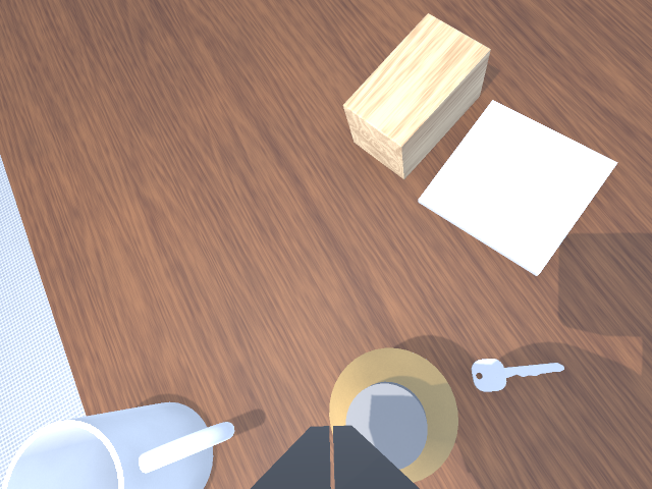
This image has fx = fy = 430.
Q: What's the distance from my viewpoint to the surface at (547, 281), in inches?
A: 10.8 inches
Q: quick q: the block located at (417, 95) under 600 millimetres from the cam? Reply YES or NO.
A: YES
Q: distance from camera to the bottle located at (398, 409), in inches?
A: 6.2 inches
